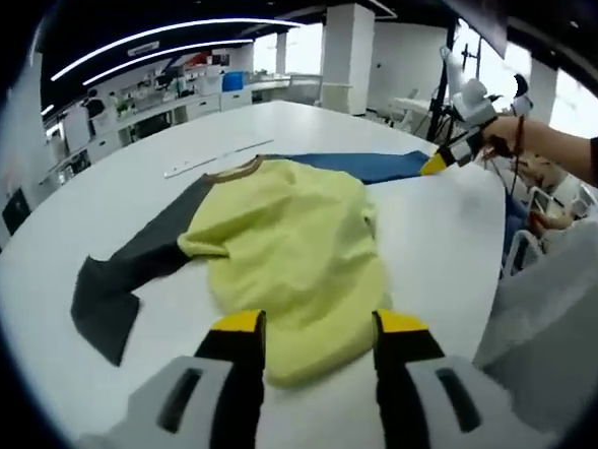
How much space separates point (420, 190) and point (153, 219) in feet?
1.532

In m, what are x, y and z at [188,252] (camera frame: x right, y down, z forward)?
(-0.132, 0.033, 0.229)

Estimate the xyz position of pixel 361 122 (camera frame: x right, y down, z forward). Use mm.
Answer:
(227, -379, 707)

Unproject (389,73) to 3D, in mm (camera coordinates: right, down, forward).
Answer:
(1847, -3230, 3438)

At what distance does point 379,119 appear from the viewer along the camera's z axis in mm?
3666

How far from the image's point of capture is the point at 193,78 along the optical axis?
157.61 inches

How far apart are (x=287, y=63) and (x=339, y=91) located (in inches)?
101.91

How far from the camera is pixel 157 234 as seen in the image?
260 millimetres

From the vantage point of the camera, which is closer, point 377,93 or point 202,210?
point 202,210

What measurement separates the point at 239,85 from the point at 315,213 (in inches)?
102.19

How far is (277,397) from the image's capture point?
12.5 cm

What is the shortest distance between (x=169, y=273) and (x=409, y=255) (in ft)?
0.953

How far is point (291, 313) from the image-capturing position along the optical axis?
178 mm

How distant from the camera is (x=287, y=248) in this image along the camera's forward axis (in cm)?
21.9

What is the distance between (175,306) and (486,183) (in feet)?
2.264

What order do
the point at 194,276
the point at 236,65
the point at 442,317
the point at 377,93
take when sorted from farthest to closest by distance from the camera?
the point at 236,65
the point at 377,93
the point at 194,276
the point at 442,317

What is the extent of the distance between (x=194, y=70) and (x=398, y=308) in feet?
20.923

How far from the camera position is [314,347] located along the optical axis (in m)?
0.157

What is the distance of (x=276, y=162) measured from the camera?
1.289 ft

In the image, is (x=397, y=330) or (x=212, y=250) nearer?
(x=397, y=330)

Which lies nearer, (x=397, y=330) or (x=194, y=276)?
(x=397, y=330)

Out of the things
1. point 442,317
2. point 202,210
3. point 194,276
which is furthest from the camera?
point 202,210

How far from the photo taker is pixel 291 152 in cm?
47.4
